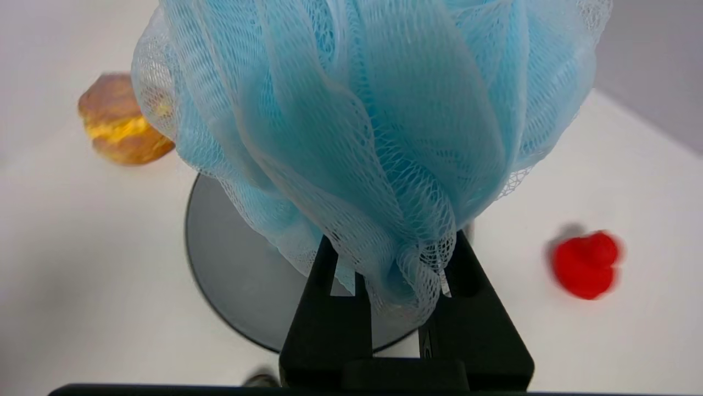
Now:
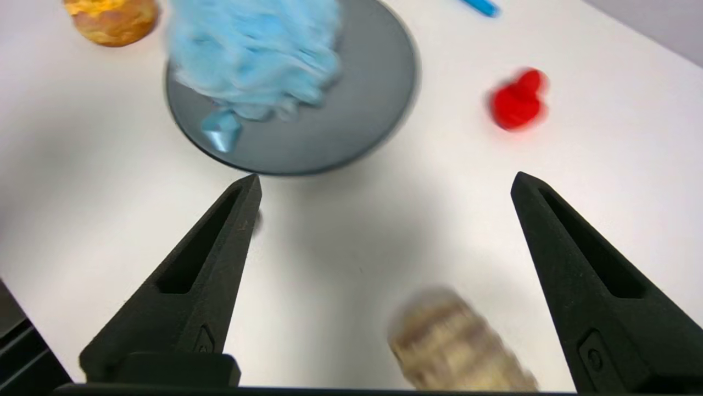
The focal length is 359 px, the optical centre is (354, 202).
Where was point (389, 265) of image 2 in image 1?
out of view
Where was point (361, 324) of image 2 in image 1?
out of view
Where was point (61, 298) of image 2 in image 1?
out of view
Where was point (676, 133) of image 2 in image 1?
out of view
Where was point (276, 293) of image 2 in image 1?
out of view
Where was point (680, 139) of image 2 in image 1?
out of view
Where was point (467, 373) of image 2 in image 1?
out of view
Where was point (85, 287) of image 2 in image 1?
out of view
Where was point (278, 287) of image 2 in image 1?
out of view
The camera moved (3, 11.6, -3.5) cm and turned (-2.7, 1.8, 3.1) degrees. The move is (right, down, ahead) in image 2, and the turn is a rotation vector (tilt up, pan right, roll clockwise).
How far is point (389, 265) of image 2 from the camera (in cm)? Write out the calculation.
In image 1: out of view, so can't triangulate
Estimated depth: about 28.5 cm
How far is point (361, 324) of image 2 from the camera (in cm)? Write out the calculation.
In image 1: out of view, so can't triangulate
Estimated depth: about 26.4 cm
